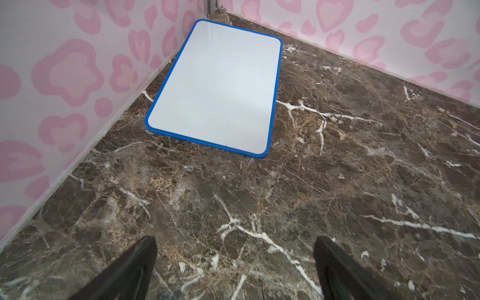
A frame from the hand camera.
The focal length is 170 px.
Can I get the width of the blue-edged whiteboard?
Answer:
21.3 cm
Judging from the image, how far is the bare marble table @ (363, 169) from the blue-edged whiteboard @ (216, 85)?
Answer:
29.2 cm
